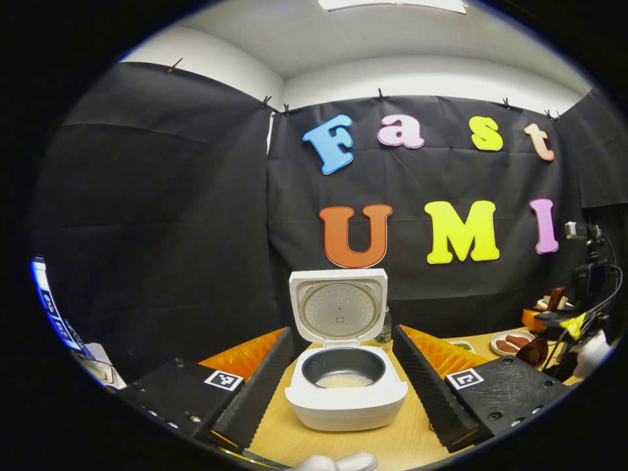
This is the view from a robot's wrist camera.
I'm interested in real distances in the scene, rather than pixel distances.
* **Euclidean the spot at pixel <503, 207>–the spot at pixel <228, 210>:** 46.0 inches
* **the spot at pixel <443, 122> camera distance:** 28.1 inches
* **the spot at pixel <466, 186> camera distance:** 26.6 inches
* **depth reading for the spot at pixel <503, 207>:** 24.0 inches
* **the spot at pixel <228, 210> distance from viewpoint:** 31.8 inches
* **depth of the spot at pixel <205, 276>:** 27.5 inches
